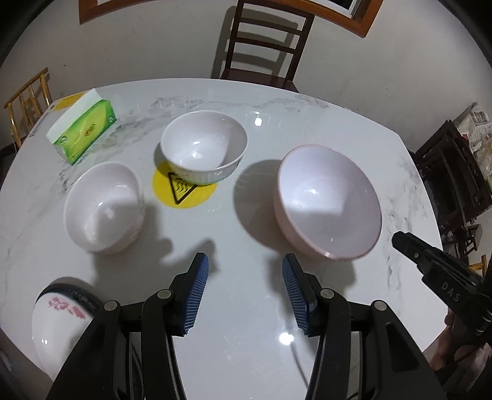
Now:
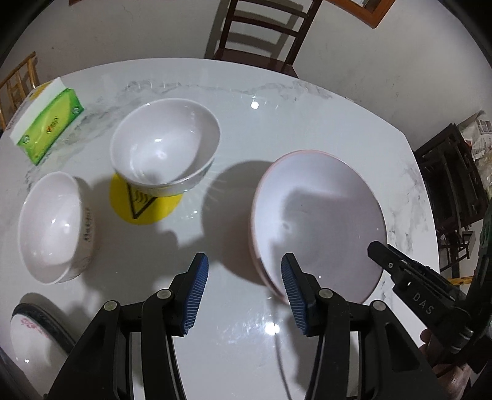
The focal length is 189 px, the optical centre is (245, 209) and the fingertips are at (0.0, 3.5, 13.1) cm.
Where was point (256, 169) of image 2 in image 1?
[272, 165]
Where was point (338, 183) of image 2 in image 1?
[339, 172]
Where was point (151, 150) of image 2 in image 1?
[190, 150]
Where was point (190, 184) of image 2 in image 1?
[224, 175]
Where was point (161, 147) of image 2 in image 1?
[197, 149]
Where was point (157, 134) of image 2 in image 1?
[195, 138]
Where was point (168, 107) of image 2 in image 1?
[203, 116]
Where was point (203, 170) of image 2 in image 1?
[237, 160]
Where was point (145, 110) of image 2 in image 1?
[186, 117]
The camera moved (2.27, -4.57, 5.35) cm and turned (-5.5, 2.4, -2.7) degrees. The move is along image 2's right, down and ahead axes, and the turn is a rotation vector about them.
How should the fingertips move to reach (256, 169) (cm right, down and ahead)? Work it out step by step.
In image 1: (272, 165)
Lens distortion: small
With the camera's turn undone = (272, 165) rotated by (5.5, -2.4, 2.7) degrees = (267, 147)
Shift in y = 147 - 169 = -22 px
Pixels from centre = 147 - 209 = -62 px
Depth = (focal length * move down - pixels from centre * move ahead) / shift = (189 * (-4.57) - (-62) * 5.35) / (-22) = (-863.73 - (-331.7)) / (-22) = -532.03 / (-22) = 24.2 cm
Right of the camera = (x - centre x) * depth / focal length = (256 - 245) * 24.2 / 189 = 1.4 cm
Down from the camera = (y - centre y) * depth / focal length = (169 - 209) * 24.2 / 189 = -5.1 cm
Offset = (right, down, depth) - fingertips = (1.4, -5.1, 24.2) - (0.0, 3.5, 13.1) = (1.4, -8.6, 11.1) cm
If I closed now, would that point be between the fingertips? no
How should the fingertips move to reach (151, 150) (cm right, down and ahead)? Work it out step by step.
In image 1: (190, 150)
Lens distortion: too large to triangulate
Depth: about 20.6 cm
Right of the camera: about -11.6 cm
Down from the camera: about -7.3 cm
Offset = (right, down, depth) - fingertips = (-11.6, -7.3, 20.6) - (0.0, 3.5, 13.1) = (-11.6, -10.8, 7.5) cm
If I closed now, would that point be between the fingertips? no
